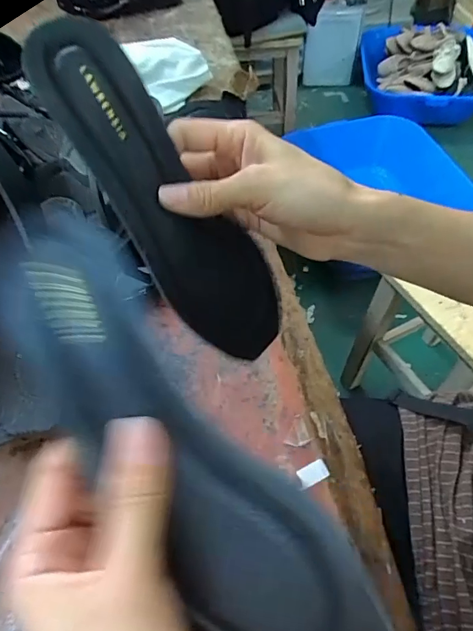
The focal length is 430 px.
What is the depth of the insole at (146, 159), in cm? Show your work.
Edge pixels: (38, 25), (264, 352)
Actual size: about 24.2 cm
Size in pixels = sqrt((264 - 38)^2 + (352 - 25)^2) = 397 px
Depth = focal length * actual size / size in pixels = 430 * 24.2 / 397 = 26.2 cm
